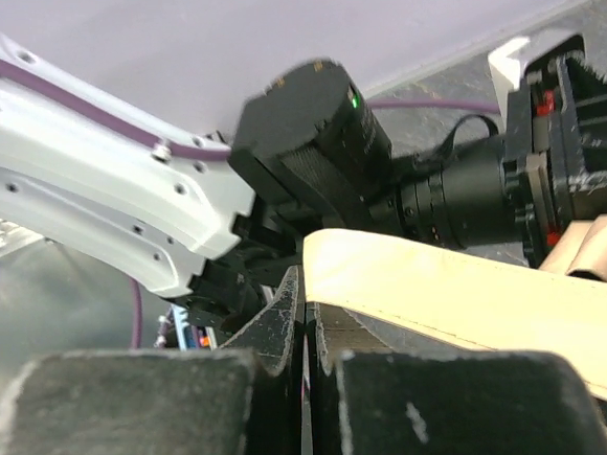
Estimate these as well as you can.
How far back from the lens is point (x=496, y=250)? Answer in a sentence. That's 46.5 centimeters.
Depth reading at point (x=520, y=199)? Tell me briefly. Estimated at 16.3 centimeters.
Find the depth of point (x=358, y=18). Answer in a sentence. That's 58.9 centimeters.
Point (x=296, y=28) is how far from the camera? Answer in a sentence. I'd estimate 57.2 centimeters.
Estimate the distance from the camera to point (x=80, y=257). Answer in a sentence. That's 60.8 centimeters.
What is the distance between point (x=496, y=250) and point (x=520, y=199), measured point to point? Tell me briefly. Around 33.3 centimeters.
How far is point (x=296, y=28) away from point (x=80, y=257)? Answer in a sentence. My estimate is 45.6 centimeters.
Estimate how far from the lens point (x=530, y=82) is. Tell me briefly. About 20.2 centimeters from the camera.
